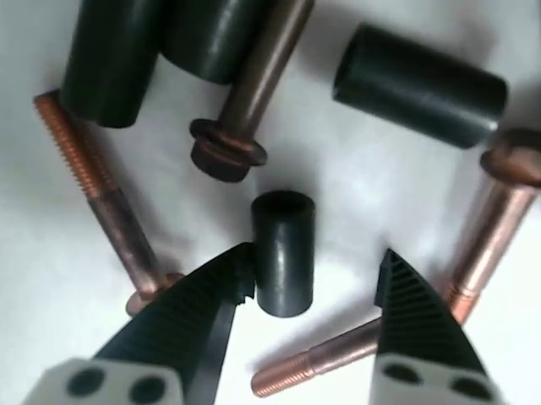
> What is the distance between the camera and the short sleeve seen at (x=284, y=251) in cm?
The distance between the lens and the short sleeve seen at (x=284, y=251) is 11.9 cm.
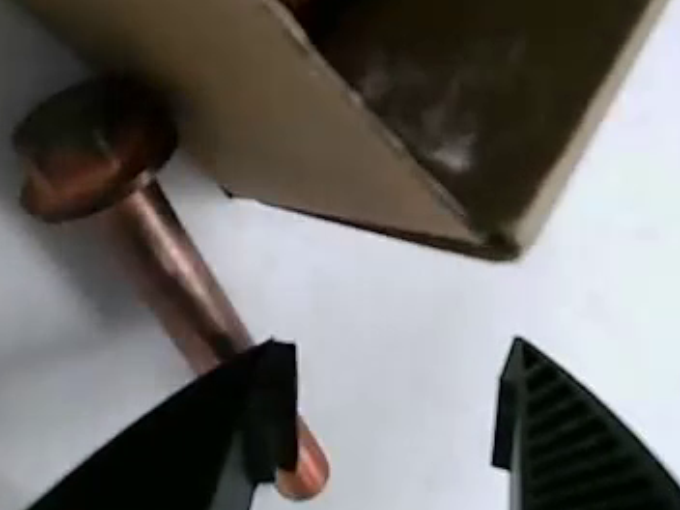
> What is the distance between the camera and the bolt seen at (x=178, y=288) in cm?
The distance between the lens and the bolt seen at (x=178, y=288) is 12.4 cm.
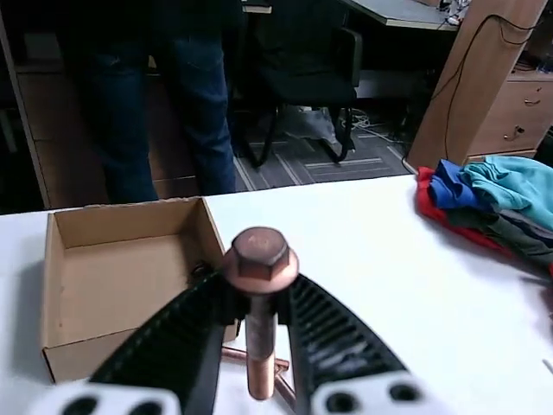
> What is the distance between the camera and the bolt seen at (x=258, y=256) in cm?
The distance between the lens and the bolt seen at (x=258, y=256) is 11.5 cm.
